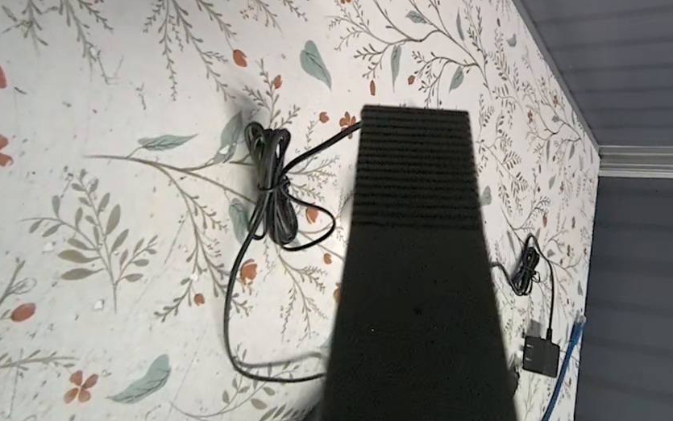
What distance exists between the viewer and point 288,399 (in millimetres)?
336

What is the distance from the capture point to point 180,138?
265 mm

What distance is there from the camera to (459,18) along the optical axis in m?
0.46

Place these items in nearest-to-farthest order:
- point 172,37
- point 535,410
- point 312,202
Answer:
1. point 172,37
2. point 312,202
3. point 535,410

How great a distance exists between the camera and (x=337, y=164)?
35.2 cm

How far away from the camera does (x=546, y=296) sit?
0.66 metres

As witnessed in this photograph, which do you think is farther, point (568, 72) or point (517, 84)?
point (568, 72)

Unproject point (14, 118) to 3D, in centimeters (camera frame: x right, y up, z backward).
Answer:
(-11.6, 3.4, -21.5)

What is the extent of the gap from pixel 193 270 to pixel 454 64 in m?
0.29

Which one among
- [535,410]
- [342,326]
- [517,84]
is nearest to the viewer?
[342,326]

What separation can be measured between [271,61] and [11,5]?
0.410 ft

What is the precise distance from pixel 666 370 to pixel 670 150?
323mm

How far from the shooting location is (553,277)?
0.66 metres

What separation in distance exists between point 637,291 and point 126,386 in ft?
2.64

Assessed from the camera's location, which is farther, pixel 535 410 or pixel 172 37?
pixel 535 410

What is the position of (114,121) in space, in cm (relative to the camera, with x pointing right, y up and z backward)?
(-9.2, 3.7, -24.2)

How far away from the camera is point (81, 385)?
0.803 feet

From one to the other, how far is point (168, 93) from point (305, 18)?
10.2 cm

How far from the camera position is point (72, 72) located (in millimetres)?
227

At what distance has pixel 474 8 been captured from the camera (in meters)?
0.48

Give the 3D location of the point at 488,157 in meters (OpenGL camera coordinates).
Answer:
(0.153, 0.050, -0.521)

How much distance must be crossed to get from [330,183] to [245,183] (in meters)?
0.07

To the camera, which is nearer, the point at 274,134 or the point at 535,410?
the point at 274,134
